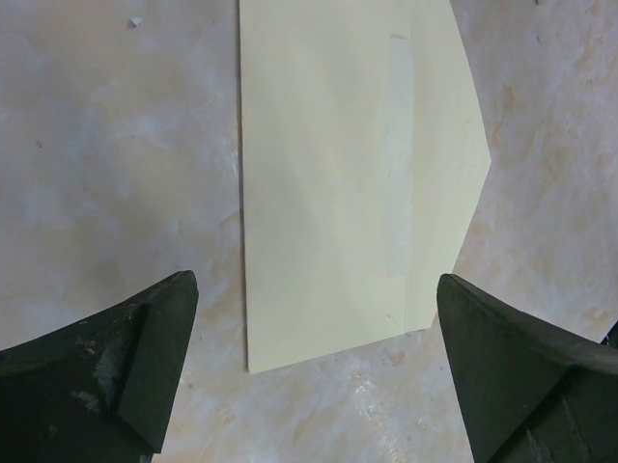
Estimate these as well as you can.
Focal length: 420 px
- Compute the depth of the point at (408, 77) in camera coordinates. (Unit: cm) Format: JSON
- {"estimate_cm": 24.8}
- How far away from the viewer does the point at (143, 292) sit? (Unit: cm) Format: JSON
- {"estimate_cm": 12.3}
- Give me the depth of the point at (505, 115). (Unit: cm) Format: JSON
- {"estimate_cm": 30.0}
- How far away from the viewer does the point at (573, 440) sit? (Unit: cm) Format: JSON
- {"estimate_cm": 6.9}
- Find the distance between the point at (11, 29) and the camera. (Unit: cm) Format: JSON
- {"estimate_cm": 15.2}
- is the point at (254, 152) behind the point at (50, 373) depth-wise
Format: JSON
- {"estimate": true}
